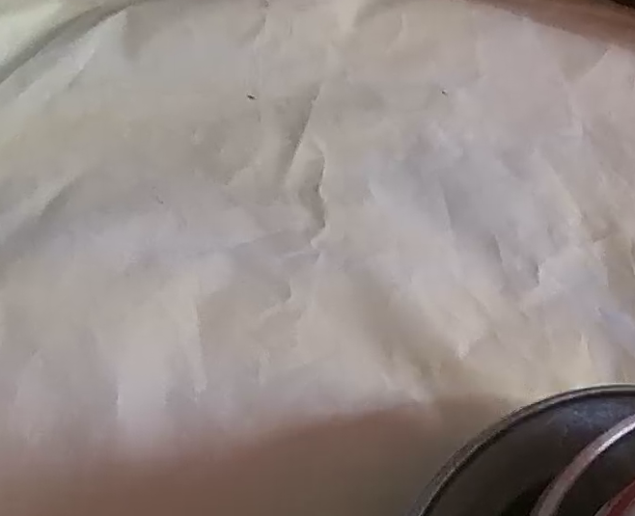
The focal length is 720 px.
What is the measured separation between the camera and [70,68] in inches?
10.32

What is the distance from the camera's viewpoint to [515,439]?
0.16 m

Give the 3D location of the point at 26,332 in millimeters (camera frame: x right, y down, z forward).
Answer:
(-86, 17, 199)

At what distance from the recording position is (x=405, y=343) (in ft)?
0.71

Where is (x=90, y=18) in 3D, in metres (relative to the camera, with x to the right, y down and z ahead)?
(-0.097, -0.101, 0.278)

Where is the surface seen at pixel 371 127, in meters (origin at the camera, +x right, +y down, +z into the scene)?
(0.018, -0.049, 0.265)

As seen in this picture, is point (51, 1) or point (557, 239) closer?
point (557, 239)

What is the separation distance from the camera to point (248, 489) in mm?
187

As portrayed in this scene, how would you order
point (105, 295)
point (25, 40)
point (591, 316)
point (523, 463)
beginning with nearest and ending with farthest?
point (523, 463), point (105, 295), point (591, 316), point (25, 40)

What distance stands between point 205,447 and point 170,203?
0.08 metres

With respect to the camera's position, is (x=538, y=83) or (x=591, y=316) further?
(x=538, y=83)

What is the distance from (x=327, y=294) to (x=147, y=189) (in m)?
0.07

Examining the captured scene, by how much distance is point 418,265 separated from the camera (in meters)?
0.23

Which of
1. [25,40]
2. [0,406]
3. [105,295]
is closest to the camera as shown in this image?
[0,406]

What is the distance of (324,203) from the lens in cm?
24.2

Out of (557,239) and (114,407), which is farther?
(557,239)

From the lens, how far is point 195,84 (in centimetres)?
26.5

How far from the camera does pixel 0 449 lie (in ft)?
0.59

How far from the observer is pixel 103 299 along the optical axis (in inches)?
8.26

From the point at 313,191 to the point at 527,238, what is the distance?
0.08 metres

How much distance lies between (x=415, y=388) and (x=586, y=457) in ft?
0.26

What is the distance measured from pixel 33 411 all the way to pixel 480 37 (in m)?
0.22

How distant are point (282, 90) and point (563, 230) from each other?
0.384 ft
